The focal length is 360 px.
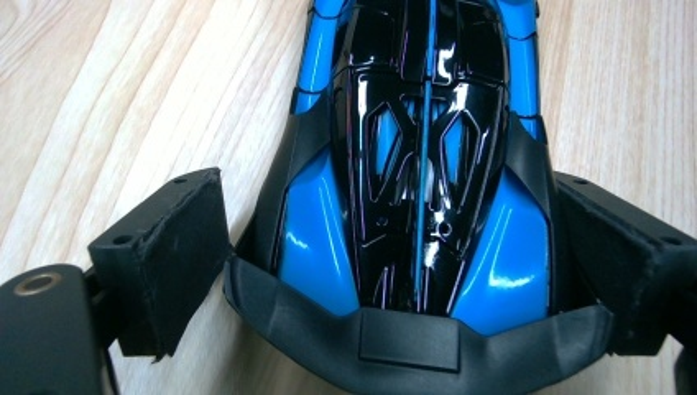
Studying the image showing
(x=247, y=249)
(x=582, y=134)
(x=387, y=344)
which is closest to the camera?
(x=387, y=344)

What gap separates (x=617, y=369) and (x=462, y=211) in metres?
0.063

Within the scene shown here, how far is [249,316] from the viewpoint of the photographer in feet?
0.217

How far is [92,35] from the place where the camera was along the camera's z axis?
0.128 m

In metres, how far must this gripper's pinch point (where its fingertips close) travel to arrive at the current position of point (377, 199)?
0.035

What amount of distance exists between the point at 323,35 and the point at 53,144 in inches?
3.65

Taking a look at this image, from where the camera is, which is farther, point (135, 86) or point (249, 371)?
point (135, 86)

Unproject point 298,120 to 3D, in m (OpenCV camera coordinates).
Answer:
(-0.012, -0.019, 0.087)

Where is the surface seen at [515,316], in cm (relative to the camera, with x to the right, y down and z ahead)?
(3.3, 2.3, 7.0)

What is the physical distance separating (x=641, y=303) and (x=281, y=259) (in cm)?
6.7

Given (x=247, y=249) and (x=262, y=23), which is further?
(x=262, y=23)

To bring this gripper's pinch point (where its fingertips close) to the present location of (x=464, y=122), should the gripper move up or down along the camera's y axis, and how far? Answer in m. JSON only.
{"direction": "up", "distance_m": 0.019}

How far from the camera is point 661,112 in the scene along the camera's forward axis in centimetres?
11.8

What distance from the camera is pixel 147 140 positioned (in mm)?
113

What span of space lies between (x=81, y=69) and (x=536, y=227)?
15.0cm

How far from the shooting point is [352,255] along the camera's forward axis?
7.5 cm

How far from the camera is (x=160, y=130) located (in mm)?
114

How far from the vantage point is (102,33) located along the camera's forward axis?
0.129 meters

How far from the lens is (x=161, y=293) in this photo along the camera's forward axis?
0.065 metres

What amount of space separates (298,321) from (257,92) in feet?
0.271

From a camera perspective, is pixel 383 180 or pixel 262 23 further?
pixel 262 23

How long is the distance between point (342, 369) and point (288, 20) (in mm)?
120

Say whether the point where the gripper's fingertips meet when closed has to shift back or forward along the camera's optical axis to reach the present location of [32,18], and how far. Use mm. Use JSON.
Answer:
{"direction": "forward", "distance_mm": 19}

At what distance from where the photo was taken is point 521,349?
2.37 inches

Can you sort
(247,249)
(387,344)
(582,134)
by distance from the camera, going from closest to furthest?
(387,344), (247,249), (582,134)

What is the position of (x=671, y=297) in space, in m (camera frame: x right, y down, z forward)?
(0.055, 0.017, 0.061)

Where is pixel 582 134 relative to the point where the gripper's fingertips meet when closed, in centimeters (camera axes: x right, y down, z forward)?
(6.6, -2.3, 0.3)
